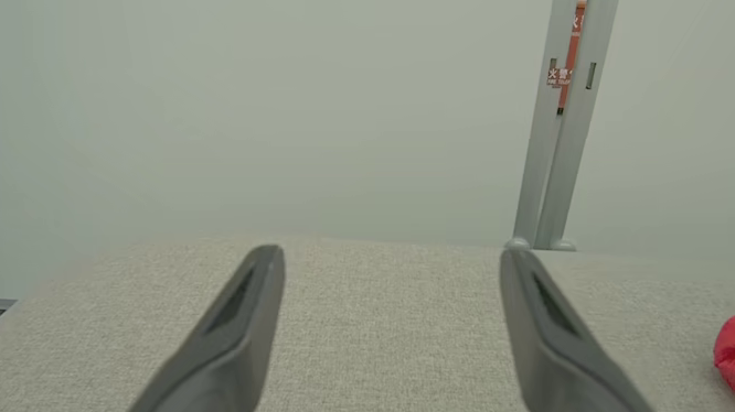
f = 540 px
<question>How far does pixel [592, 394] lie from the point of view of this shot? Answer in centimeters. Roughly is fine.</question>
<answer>~7 cm</answer>
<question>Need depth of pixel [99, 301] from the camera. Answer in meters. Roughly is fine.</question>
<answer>~0.40 m</answer>
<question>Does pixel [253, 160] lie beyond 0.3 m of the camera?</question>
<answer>yes</answer>
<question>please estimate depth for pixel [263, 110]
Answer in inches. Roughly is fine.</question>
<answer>~29 in</answer>
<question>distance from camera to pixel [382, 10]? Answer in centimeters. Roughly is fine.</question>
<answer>~70 cm</answer>
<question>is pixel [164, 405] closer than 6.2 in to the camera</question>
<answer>yes</answer>
